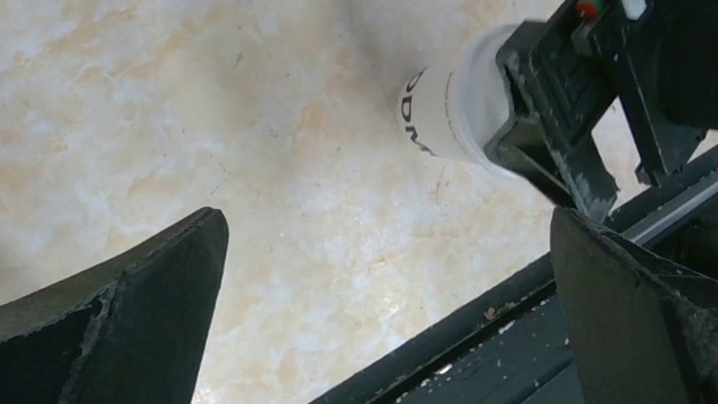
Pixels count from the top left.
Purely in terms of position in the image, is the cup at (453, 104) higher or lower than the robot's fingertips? The cup at (453, 104) is higher in the image.
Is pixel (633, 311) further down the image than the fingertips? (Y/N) Y.
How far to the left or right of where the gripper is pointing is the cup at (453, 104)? Roughly 37 millimeters right for the cup at (453, 104).
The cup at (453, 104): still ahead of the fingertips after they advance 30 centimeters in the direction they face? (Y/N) N.
